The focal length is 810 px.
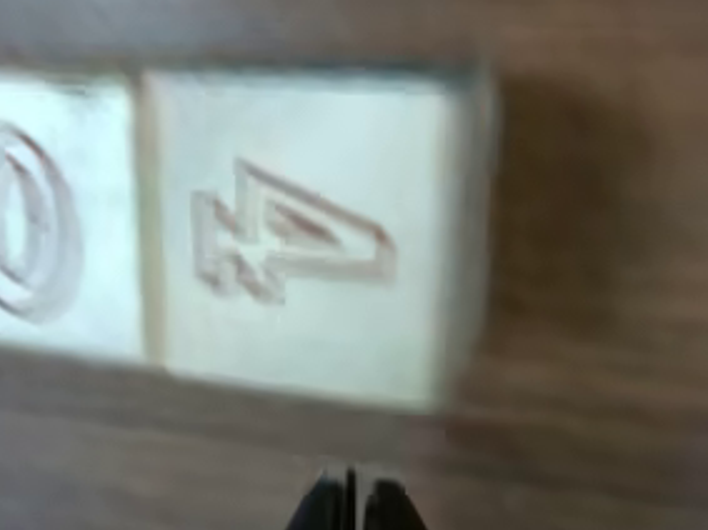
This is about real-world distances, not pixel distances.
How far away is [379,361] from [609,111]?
4.1cm

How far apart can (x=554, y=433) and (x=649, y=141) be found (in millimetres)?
39

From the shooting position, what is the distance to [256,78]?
7.3 centimetres

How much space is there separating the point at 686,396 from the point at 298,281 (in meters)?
0.054

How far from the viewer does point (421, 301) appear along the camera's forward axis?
73 millimetres

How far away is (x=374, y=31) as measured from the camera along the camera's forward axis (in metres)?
0.097

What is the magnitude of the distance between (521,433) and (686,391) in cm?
2.1

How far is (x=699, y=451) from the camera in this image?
101 mm

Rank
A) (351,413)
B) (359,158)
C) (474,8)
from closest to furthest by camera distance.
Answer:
(359,158)
(474,8)
(351,413)

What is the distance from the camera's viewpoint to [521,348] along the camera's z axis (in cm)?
10.4

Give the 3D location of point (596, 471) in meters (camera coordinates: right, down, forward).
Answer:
(0.031, 0.027, 0.106)

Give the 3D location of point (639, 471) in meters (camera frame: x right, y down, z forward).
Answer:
(0.036, 0.026, 0.104)

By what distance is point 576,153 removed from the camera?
3.73 inches

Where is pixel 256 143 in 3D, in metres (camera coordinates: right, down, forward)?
(-0.009, -0.011, 0.073)

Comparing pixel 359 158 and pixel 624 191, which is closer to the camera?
pixel 359 158

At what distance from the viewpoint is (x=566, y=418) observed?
10.5 cm

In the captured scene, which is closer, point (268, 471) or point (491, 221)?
point (491, 221)

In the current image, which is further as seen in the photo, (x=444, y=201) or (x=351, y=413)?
(x=351, y=413)

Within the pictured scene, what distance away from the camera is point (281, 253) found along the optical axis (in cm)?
7.6

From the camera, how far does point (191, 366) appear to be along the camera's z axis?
0.082 meters

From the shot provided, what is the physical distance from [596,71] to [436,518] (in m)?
0.064

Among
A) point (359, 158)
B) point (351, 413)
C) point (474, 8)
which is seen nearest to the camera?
point (359, 158)

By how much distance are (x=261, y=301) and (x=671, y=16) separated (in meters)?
0.055
